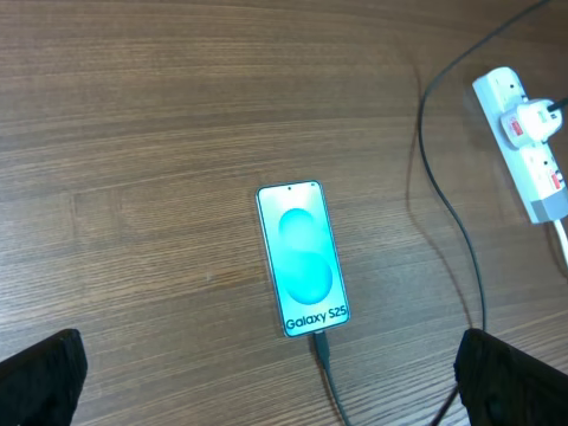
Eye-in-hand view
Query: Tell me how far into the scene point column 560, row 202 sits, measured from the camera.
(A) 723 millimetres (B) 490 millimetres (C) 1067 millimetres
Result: (B)
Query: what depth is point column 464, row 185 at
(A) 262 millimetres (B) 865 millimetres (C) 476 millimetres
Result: (C)
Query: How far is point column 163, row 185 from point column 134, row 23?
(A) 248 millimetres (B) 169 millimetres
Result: (B)
